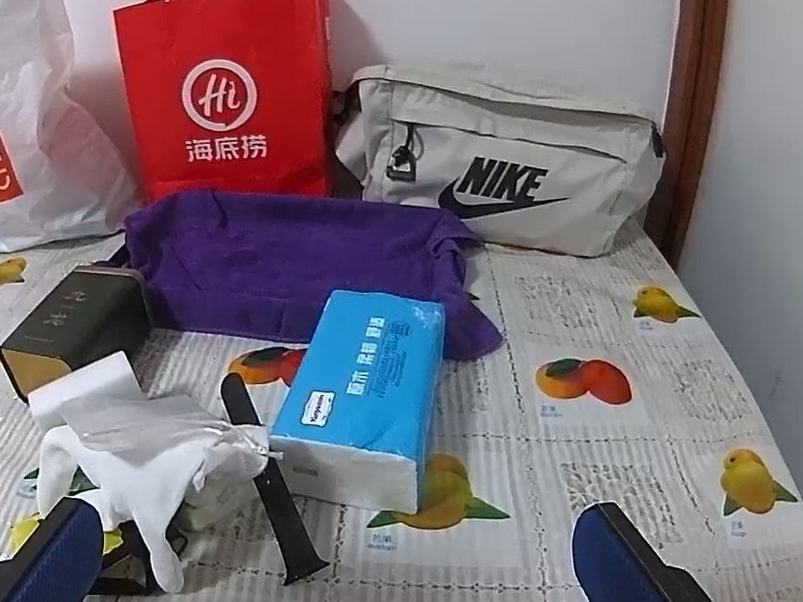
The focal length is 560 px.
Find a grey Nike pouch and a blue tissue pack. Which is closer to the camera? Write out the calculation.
Grey Nike pouch: at (535, 164), depth ~ 54.0 cm
Blue tissue pack: at (350, 429), depth ~ 31.5 cm
Compare the depths: 31.5 < 54.0
Closer: blue tissue pack
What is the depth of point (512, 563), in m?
0.30
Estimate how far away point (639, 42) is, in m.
0.60
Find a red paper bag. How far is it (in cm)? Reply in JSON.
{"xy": [229, 78], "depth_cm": 55.2}
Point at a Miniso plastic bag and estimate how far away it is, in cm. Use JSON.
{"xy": [33, 172], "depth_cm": 53.4}
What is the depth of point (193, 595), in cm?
29.0
